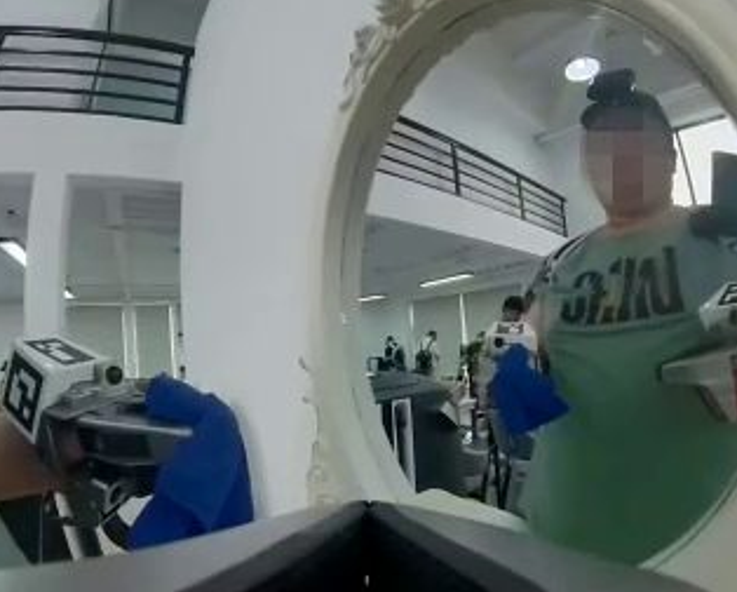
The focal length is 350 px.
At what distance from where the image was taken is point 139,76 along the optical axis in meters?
2.383

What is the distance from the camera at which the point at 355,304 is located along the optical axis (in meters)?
0.497

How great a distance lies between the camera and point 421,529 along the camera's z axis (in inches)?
3.22

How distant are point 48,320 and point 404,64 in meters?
2.414

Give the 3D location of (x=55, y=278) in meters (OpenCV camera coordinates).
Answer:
(-1.924, -0.147, 1.771)

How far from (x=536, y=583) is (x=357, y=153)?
47.1 cm

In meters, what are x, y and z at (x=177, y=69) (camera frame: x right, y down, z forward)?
(-1.590, -1.930, 2.534)

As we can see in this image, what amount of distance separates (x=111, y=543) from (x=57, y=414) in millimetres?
626

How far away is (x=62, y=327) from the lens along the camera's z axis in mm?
1802

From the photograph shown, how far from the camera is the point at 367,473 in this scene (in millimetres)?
413

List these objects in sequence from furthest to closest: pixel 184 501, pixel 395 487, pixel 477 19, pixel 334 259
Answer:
1. pixel 334 259
2. pixel 395 487
3. pixel 477 19
4. pixel 184 501

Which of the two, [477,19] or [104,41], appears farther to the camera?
[104,41]

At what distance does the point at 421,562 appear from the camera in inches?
2.82

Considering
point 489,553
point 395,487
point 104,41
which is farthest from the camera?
point 104,41

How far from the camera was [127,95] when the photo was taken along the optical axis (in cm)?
230.9

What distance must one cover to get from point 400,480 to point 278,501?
1.492 feet

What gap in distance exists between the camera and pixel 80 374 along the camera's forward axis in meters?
0.244

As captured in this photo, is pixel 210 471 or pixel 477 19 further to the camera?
pixel 477 19

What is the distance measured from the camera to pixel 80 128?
6.492 ft

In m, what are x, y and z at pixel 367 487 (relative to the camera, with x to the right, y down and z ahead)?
(-0.002, 0.238, 0.402)

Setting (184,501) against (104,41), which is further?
(104,41)

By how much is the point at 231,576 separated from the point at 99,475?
0.827 ft

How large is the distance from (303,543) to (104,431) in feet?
0.730
